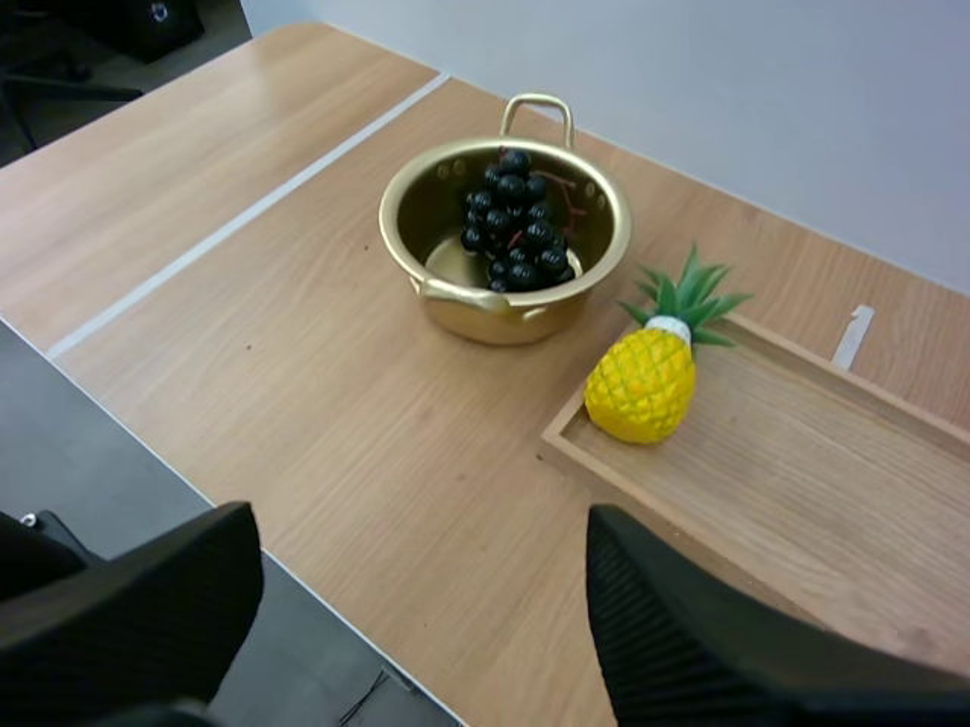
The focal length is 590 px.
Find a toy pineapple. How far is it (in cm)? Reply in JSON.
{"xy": [638, 394], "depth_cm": 31.8}
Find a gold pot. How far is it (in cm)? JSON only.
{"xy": [422, 212], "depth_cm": 43.1}
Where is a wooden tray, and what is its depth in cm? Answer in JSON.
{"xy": [804, 483], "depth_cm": 34.8}
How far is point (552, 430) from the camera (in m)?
0.349
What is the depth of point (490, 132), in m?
0.556
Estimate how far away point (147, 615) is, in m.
0.080
